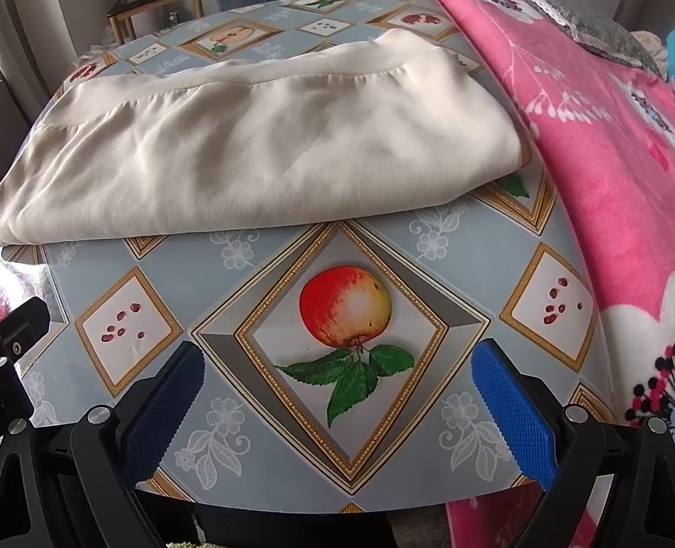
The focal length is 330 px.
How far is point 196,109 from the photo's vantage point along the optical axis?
0.778 ft

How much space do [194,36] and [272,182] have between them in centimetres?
43.2

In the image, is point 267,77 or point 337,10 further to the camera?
point 337,10

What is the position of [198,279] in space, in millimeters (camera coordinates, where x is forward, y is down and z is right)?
(212, 5, -94)

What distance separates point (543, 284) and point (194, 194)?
0.800 feet

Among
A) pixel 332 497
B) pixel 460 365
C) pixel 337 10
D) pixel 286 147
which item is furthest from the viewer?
pixel 337 10

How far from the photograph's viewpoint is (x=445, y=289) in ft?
0.693

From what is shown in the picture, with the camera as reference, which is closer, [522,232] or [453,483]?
[453,483]

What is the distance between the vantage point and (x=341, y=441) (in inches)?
6.72

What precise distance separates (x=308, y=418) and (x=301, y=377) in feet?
0.082

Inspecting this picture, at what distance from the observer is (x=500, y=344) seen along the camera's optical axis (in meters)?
0.188

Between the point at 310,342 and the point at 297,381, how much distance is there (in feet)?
0.081

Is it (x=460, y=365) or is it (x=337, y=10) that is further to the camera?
(x=337, y=10)

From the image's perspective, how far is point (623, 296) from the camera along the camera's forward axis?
204 mm

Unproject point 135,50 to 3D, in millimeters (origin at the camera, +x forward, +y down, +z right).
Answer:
(407, -389, -362)

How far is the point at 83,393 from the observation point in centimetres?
16.7

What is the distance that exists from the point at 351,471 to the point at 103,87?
448mm

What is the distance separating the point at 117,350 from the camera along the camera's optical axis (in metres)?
0.184

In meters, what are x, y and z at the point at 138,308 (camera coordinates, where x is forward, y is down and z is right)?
(0.200, 0.025, -0.136)

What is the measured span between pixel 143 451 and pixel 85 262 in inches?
8.69

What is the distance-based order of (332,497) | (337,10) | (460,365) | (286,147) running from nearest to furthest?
1. (332,497)
2. (460,365)
3. (286,147)
4. (337,10)

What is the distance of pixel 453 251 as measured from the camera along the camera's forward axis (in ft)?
0.728

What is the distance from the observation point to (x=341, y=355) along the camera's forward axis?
19.3cm
